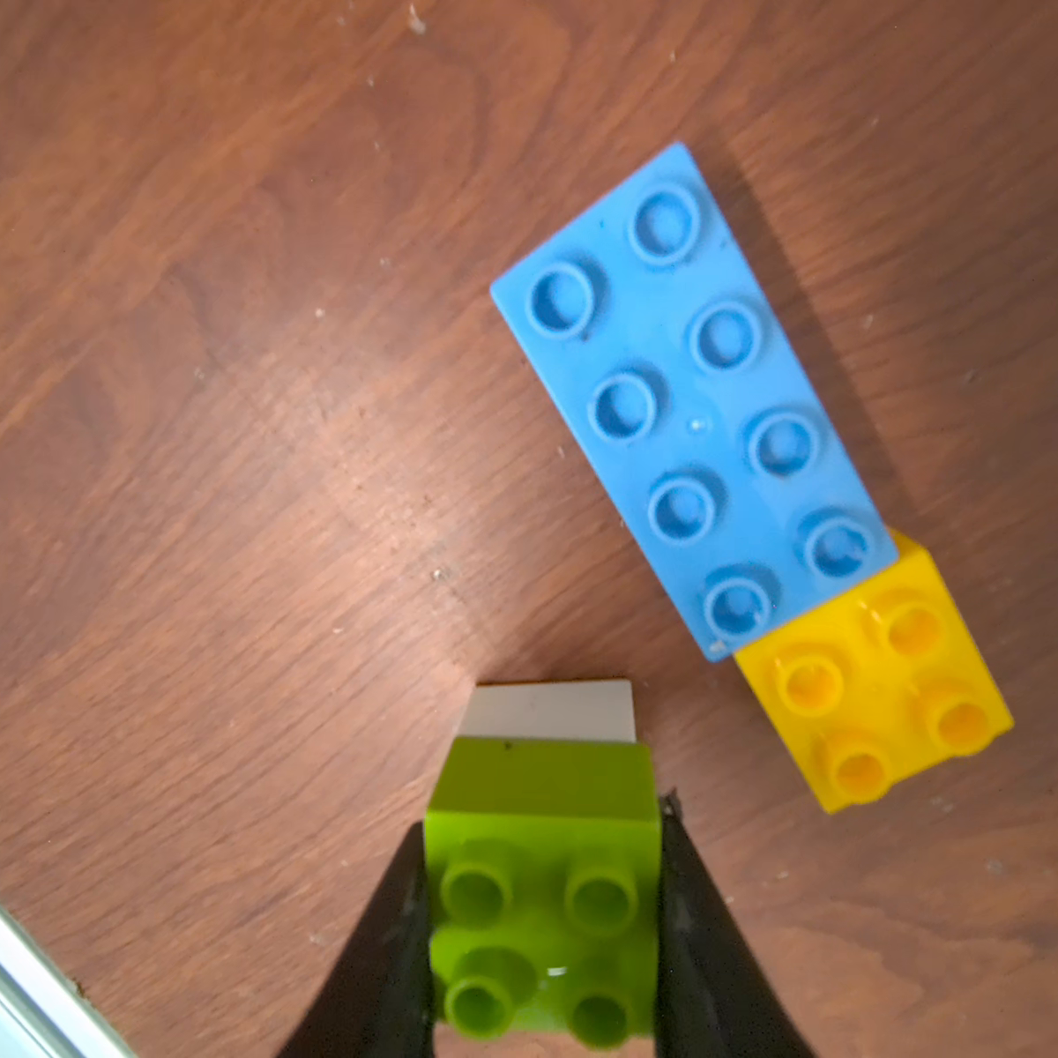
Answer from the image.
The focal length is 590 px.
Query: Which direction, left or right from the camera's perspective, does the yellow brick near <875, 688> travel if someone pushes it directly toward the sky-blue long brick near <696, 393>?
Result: left
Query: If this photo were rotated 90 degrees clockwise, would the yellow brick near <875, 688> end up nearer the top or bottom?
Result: bottom
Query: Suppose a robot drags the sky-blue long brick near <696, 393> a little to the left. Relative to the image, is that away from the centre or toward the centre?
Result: toward the centre
